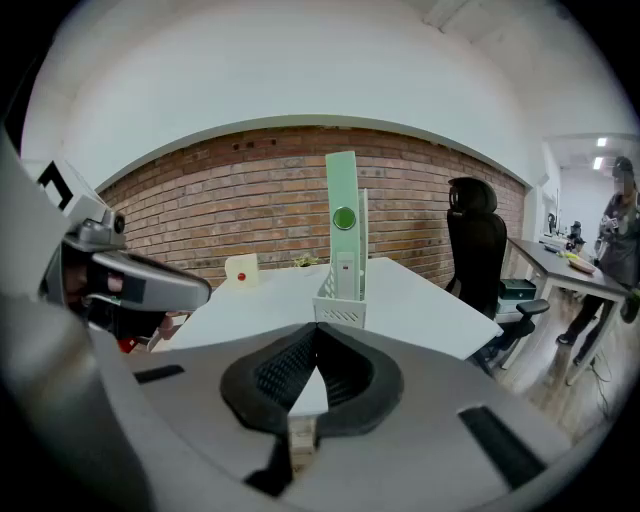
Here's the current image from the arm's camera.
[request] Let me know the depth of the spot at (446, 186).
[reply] 31.0 in
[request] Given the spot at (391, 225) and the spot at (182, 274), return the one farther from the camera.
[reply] the spot at (391, 225)
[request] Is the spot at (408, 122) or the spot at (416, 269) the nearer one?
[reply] the spot at (408, 122)
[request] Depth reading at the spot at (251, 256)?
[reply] 23.0 in
